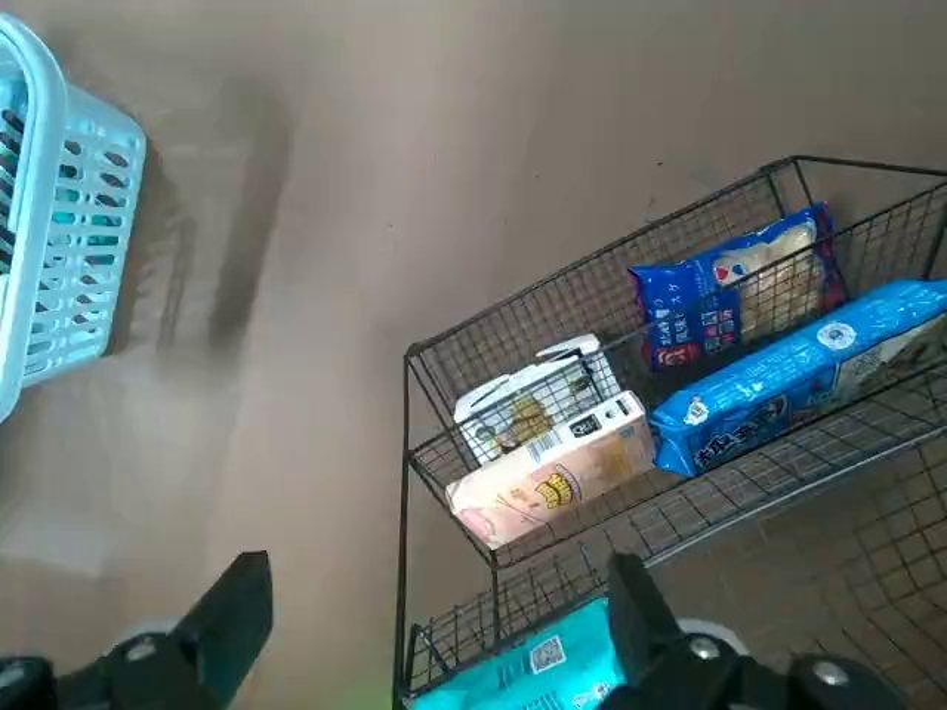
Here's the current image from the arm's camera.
in-plane offset from the gripper axis to the blue bag near (879, 339)	27.7 cm right, 4.0 cm up
the blue bag near (879, 339) distance along gripper axis	23.1 cm
